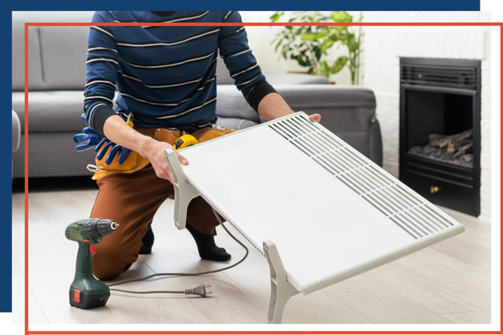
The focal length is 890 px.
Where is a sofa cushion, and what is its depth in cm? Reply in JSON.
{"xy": [50, 51], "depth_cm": 395.9}
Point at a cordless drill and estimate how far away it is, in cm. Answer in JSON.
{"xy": [85, 253], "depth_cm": 256.8}
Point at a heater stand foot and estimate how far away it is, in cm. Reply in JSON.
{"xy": [277, 285], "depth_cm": 214.3}
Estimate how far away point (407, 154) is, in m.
4.17
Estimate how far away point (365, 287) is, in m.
2.75
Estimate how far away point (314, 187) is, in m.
2.35
